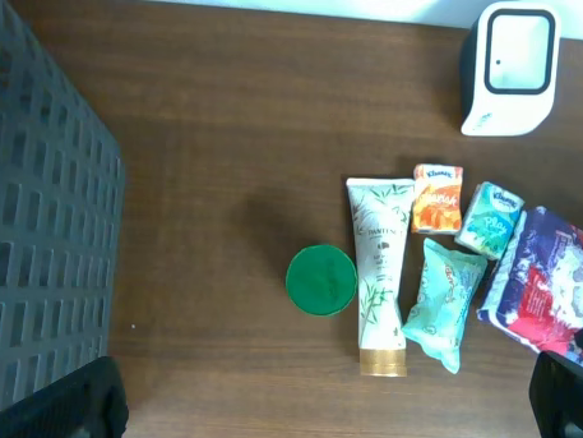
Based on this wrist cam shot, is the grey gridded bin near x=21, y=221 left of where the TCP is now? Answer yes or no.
Yes
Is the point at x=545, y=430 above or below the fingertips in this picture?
In the picture, the point at x=545, y=430 is below the fingertips.
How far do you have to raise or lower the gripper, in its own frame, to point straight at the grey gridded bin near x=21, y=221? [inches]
The TCP, moving up or down in the gripper's frame to center on the grey gridded bin near x=21, y=221, needs to go 1.5 inches down.
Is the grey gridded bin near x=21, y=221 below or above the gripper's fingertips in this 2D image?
The grey gridded bin near x=21, y=221 appears above the gripper's fingertips in the 2D image.
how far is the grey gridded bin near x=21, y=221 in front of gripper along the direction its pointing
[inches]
Projected onto the approach axis, the distance from the fingertips to the grey gridded bin near x=21, y=221 comes to 6.7 inches.
